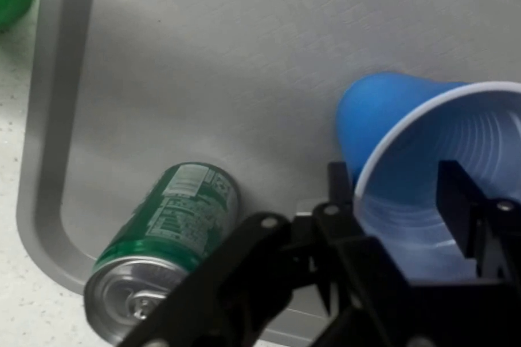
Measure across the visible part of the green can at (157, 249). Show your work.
Actual span ≈ 11.1 cm
Edges: (93, 329), (223, 170)
Apparent span = sqrt((223 - 93)^2 + (329 - 170)^2) = 205 px
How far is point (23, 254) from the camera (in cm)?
29.8
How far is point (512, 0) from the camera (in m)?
0.243
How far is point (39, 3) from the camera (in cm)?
22.6
